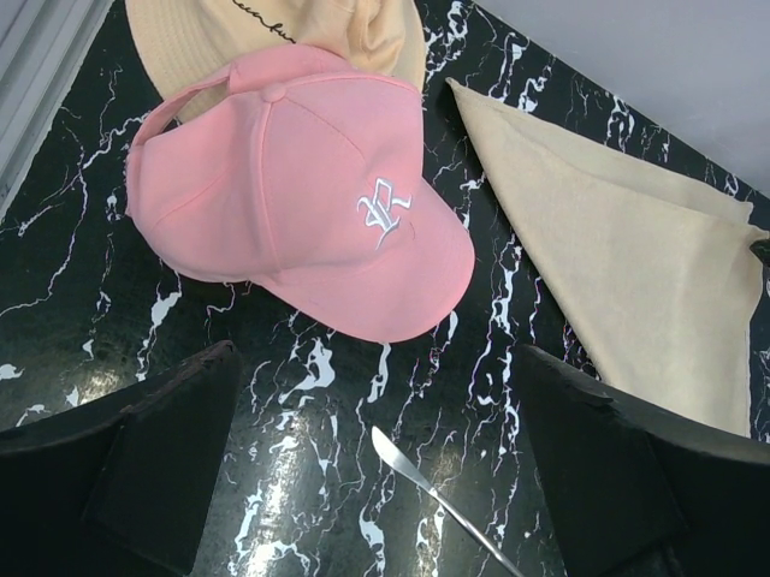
**Please work out how wide the pink cap at [292, 191] is. (in centimetres) Tell me briefly.**
16.3 centimeters or so.

**Actual length of the pink cap at [292, 191], please. (in centimetres) Tell me briefly.**
Probably 26.6 centimeters.

**How far is the pink cap at [292, 191] from me, looking through this camera, in centimetres? Tell me briefly.**
About 27.7 centimeters from the camera.

**Depth of the soft beige cloth napkin at [643, 257] from the viewer, in centimetres? Tell me briefly.**
That's 54.2 centimeters.

